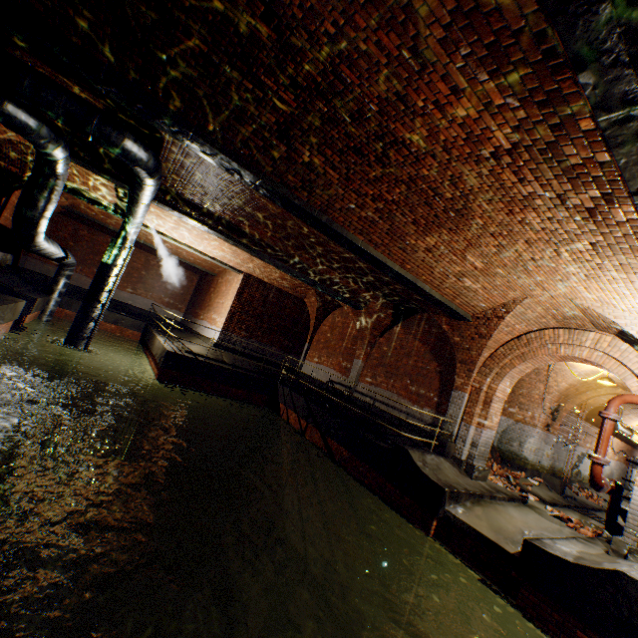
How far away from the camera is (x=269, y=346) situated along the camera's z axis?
55.6 ft

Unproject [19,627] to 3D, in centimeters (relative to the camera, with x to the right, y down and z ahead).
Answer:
(-591, 608, 629)

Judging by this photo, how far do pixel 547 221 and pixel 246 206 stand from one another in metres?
6.70

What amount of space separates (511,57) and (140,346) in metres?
21.2

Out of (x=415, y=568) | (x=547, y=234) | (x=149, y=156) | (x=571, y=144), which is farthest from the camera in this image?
(x=415, y=568)

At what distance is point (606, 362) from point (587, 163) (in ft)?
21.5

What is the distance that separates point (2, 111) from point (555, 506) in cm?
1759

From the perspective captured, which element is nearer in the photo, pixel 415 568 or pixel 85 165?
pixel 415 568

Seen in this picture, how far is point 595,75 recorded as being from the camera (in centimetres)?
233

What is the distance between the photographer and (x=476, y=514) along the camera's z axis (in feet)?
23.6

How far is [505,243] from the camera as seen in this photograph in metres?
5.77

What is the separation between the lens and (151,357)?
586 inches

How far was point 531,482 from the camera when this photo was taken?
1187 cm

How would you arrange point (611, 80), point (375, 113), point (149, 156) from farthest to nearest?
point (149, 156) → point (375, 113) → point (611, 80)

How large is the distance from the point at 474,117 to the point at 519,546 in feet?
25.0

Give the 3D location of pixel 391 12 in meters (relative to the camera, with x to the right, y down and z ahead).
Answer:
(0.63, -2.66, 2.77)

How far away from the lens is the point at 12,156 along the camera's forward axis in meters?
10.5

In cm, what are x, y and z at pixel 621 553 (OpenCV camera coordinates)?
(604, 468, 636)

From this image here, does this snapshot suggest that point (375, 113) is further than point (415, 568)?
No

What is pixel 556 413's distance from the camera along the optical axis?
13242 millimetres

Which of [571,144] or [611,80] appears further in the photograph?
[571,144]

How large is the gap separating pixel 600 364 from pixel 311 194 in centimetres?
798

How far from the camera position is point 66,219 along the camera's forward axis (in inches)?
777
